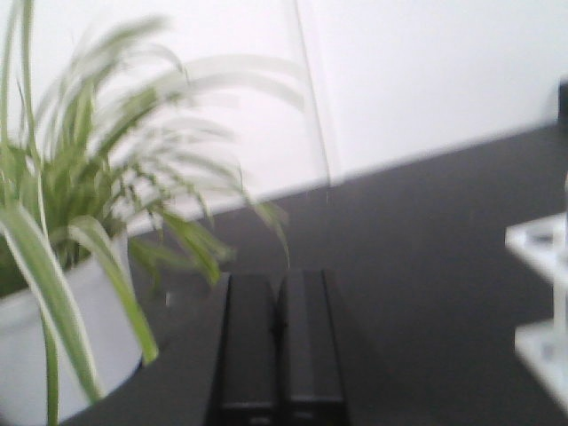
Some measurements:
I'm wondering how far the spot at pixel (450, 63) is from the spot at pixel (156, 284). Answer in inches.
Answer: About 24.2 inches.
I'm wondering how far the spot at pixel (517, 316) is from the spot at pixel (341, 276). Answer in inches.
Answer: About 7.3 inches.
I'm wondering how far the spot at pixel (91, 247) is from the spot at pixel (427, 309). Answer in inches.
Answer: About 12.1 inches.
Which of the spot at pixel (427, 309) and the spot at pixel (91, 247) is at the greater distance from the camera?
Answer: The spot at pixel (427, 309).
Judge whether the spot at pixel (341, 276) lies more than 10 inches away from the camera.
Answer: Yes.
